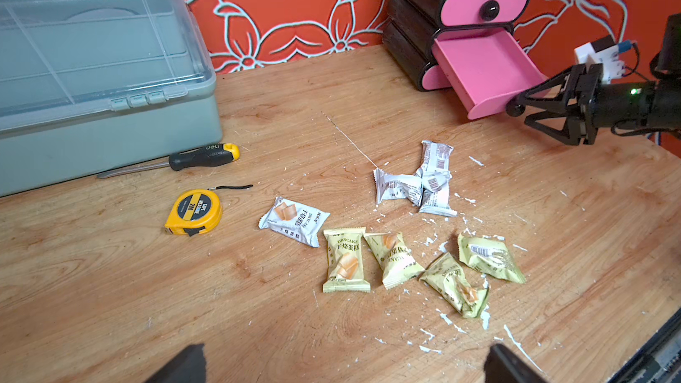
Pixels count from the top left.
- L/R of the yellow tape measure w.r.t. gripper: Left
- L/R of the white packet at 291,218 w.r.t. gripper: Left
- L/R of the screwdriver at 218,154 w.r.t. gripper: Left
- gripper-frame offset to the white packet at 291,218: Left: 6.4 cm, down: 10.1 cm, forward: 25.4 cm
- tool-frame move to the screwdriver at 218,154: Left: 18.2 cm, down: 4.7 cm, forward: 33.8 cm
